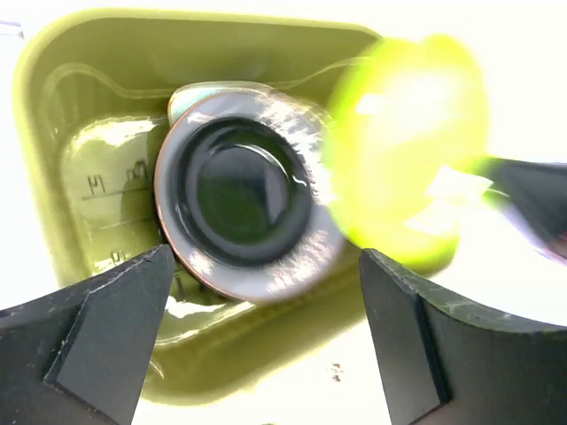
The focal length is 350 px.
what depth is the dark-rimmed silvery plate @ 244,190 at
The depth at the dark-rimmed silvery plate @ 244,190 is 33.8 cm.
What depth does the camera see the spot at 541,198 at?
Seen from the camera, the spot at 541,198 lies at a depth of 24.3 cm.
Let me know the depth of the spot at 421,353.
In this image, the depth of the spot at 421,353 is roughly 8.4 cm.
Let me know the depth of the spot at 330,83.
From the lens, the spot at 330,83 is about 43.5 cm away.
